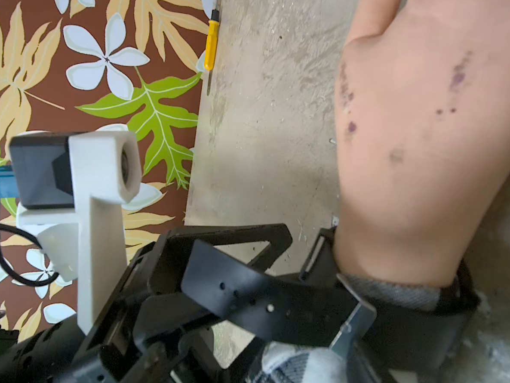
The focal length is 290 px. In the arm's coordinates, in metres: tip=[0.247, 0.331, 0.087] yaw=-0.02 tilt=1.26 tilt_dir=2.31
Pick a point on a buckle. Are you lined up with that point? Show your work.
Buckle: at (354, 325)
Where the gripper would land if lowered straight down: (303, 354)
Error right in the picture ≈ 0.019 m
Error up in the picture ≈ 0.011 m
Picture right, in the arm's axes = (cos(yaw), sin(yaw)) = (cos(-0.02), sin(-0.02)) = (1.000, -0.020)
Picture up, in the arm's axes = (-sin(yaw), cos(yaw)) = (0.020, 1.000)
Move = error right · picture right + error up · picture up = 0.019 · (1.000, -0.020) + 0.011 · (0.020, 1.000) = (0.019, 0.011) m
Target = tip + move = (0.247, 0.331) + (0.019, 0.011) = (0.266, 0.342) m
Length of the move = √(0.019² + 0.011²) = 0.022 m
Lined up (within 0.02 m)? 0.022 ≥ 0.02, so no
